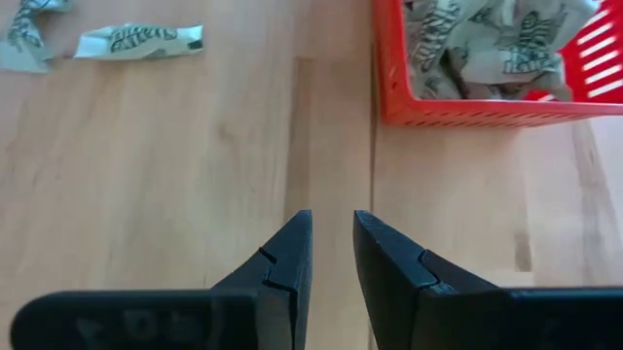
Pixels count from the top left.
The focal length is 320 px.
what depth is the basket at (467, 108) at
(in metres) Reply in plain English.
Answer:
The depth is 0.115m.
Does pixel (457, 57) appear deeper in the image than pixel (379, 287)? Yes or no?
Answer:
Yes.
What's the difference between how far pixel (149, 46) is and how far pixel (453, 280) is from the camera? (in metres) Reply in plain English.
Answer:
That's about 0.093m.
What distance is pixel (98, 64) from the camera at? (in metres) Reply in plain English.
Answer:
That's 0.162m.
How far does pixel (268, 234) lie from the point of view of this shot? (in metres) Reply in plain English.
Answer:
0.152m.
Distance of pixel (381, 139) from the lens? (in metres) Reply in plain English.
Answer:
It's 0.168m away.
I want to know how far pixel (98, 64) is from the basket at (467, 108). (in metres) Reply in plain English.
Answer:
0.176m
